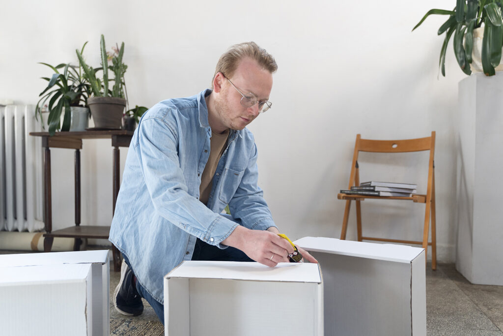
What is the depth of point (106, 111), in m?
2.014
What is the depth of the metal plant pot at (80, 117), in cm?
211.1
